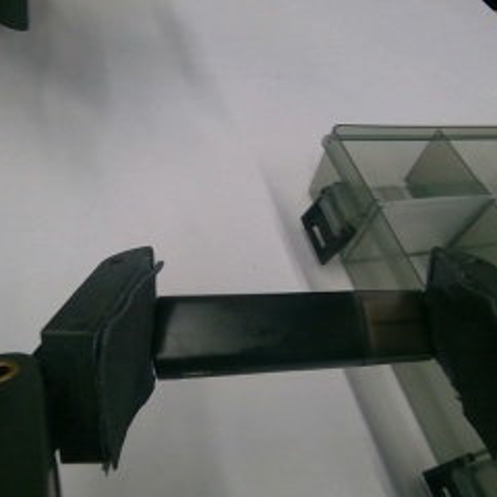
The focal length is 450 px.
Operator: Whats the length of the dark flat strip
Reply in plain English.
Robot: Lengthwise, the dark flat strip comes in at around 0.052 m.
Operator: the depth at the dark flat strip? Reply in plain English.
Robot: The camera's distance to the dark flat strip comes out to 0.085 m.
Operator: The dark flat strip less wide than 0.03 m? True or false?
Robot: True
